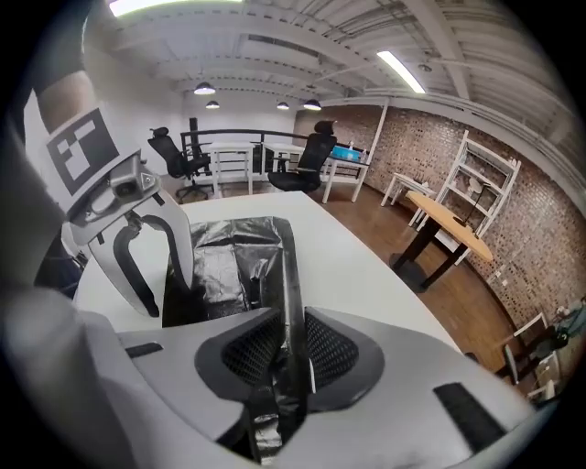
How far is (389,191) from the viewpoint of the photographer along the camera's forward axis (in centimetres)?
244.1

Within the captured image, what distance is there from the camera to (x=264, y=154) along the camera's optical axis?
2303 mm

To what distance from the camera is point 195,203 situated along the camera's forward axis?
328 mm

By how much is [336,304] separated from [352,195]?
3.06 m

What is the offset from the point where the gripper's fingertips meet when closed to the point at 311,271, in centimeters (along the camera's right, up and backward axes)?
(3.6, -0.6, -11.7)

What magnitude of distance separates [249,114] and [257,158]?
159.07 inches

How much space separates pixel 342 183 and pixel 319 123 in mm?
2269

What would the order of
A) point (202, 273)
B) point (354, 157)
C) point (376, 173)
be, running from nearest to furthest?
point (202, 273) → point (354, 157) → point (376, 173)

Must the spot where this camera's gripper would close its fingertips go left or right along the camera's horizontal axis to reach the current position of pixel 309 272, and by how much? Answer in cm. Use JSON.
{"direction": "right", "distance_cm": 3.2}

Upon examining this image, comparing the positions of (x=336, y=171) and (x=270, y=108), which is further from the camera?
(x=270, y=108)

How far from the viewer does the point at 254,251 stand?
0.22 m

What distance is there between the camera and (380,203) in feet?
9.04

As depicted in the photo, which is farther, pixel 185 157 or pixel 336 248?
pixel 185 157

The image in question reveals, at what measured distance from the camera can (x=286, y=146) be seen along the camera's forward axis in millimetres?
2070

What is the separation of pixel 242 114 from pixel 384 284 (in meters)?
6.82

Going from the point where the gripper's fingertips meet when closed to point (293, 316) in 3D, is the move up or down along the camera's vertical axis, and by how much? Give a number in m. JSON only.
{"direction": "down", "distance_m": 0.046}

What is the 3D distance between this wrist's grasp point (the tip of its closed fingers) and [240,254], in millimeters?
134

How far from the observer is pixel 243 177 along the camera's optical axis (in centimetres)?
245.0

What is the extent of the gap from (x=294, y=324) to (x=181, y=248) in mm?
151

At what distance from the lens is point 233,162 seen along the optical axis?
7.589 feet

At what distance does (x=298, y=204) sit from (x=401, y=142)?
153.84 inches

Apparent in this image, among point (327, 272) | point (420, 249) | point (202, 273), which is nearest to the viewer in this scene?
point (202, 273)

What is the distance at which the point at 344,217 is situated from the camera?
2.02 m

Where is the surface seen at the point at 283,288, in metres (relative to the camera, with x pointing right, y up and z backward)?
(-0.015, -0.071, -0.182)

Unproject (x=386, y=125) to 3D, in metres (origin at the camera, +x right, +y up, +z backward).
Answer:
(2.388, 2.877, -2.592)

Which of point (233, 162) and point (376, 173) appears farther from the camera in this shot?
point (376, 173)

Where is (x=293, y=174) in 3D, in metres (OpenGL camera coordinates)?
(-0.014, 0.783, -1.664)
